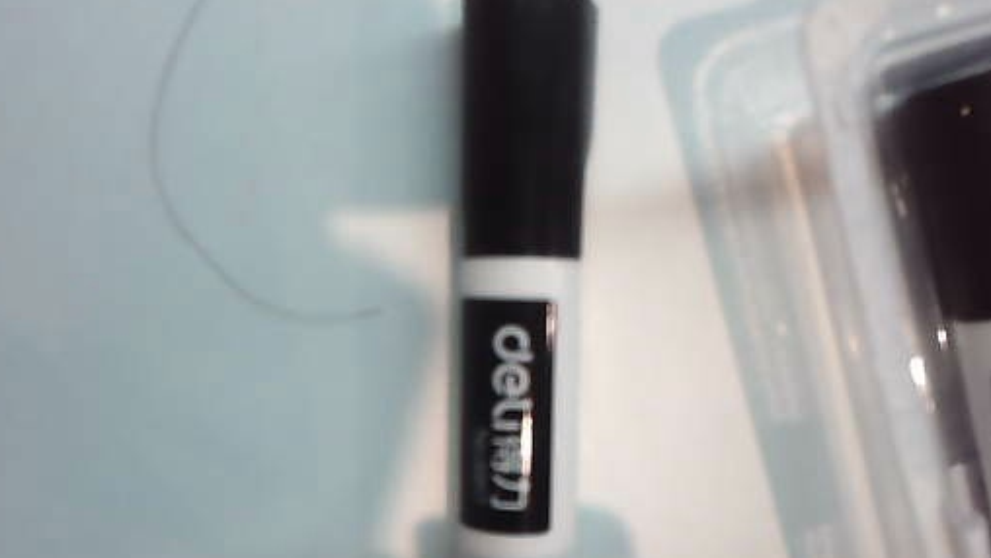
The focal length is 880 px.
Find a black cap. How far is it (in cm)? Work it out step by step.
Position in the image: (529, 38)
Edge pixels: (463, 115), (590, 118)
Span in the image = √((590 - 463)² + (118 - 115)²) = 127 px
Real span ≈ 1.5 cm
Depth = focal length × real span / span in the image = 880 × 1.5 / 127 = 10.4 cm
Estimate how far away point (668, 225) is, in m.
0.117
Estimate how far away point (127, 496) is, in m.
0.107
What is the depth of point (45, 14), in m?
0.100
